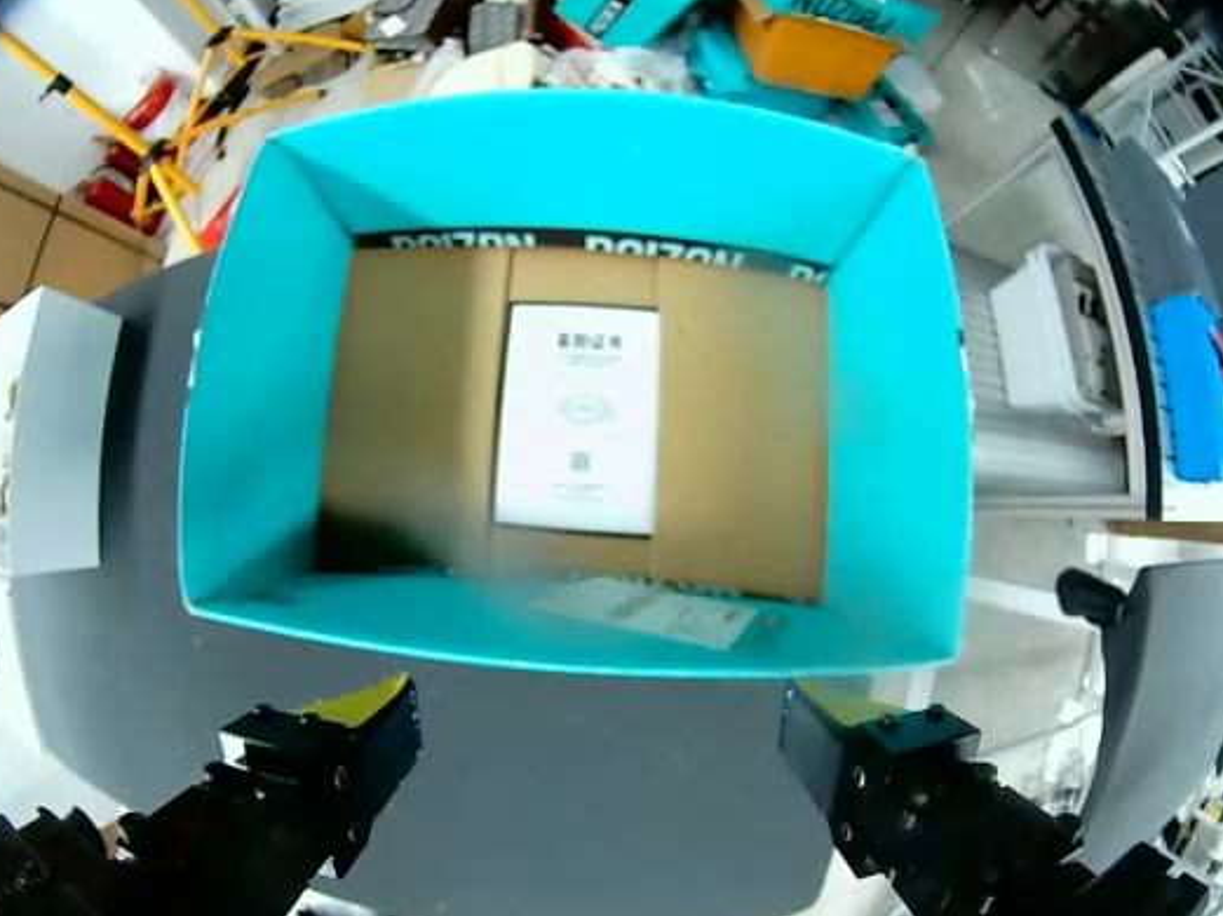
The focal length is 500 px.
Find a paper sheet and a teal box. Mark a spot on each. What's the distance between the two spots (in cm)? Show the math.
Paper sheet: pixel (583, 416), depth ≈ 34.5 cm
Teal box: pixel (240, 428), depth ≈ 23.4 cm
Offset in the image plane ≈ 20.1 cm
Depth offset = 34.5 − 23.4 = 11.1 cm
Straight-line distance = √(offset in the image plane² + depth offset²) = √(20.1² + 11.1²) = 23.0 cm
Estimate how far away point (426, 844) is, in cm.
35.1
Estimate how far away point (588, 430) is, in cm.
34.5
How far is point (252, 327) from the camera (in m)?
0.230
